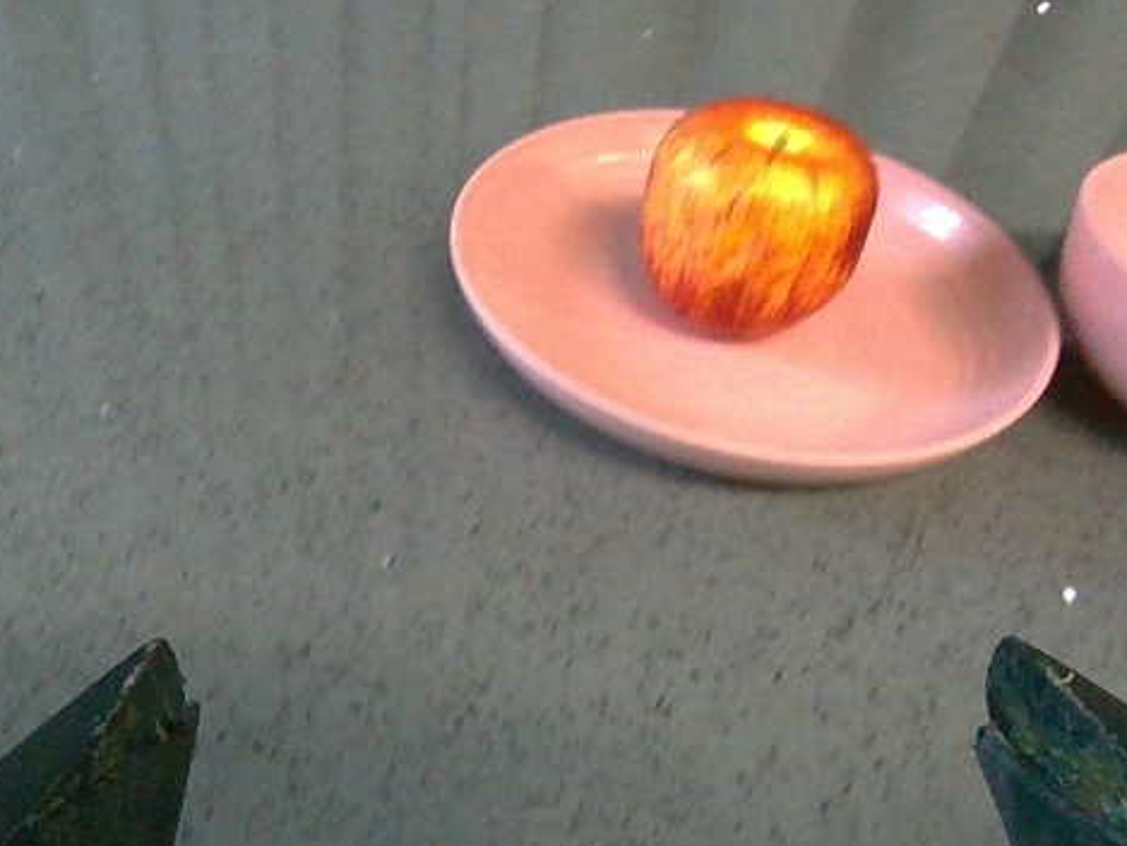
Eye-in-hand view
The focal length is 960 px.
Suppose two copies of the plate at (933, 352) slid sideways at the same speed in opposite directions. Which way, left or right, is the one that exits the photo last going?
left
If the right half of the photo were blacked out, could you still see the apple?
no
